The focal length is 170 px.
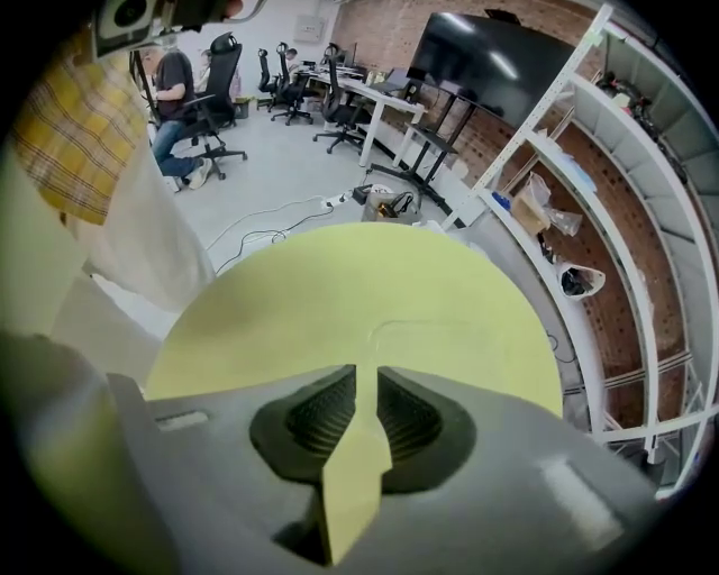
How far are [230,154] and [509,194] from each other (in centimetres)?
248.3

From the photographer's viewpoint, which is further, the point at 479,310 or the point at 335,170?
the point at 335,170

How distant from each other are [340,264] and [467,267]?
198 millimetres

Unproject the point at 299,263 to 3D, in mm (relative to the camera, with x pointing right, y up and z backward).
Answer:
(-68, 21, -176)

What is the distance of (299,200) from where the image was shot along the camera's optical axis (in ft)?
3.876

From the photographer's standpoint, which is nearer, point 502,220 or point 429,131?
point 502,220

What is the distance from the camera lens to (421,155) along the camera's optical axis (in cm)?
140.4

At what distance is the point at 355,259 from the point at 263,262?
10.2 centimetres

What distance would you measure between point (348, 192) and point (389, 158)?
115.7 cm

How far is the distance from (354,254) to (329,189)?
4.553 feet

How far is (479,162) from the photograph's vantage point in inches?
48.21

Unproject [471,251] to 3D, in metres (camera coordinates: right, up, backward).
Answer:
(0.188, 0.056, -0.262)

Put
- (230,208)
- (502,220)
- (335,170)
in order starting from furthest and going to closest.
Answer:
(335,170) → (230,208) → (502,220)

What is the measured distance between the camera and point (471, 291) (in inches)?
8.88

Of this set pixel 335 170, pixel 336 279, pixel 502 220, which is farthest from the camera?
pixel 335 170

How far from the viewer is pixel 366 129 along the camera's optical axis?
2.046m

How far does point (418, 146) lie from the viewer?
1.620 metres

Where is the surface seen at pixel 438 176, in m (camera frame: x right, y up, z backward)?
(0.866, 1.210, -1.655)

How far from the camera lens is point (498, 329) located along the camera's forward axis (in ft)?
0.690

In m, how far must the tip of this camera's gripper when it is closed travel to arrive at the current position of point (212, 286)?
0.154

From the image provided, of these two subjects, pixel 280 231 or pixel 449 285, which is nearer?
pixel 449 285

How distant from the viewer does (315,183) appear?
1318mm

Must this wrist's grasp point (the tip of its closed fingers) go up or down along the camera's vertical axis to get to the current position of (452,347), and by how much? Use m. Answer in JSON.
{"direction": "down", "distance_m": 0.024}

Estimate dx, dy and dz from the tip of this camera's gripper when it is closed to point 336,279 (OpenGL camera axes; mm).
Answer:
(-21, 57, -74)

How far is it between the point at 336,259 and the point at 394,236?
0.092 meters

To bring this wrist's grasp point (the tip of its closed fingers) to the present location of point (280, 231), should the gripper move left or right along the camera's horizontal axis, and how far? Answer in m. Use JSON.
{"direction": "left", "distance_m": 0.528}

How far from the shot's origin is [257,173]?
1.211m
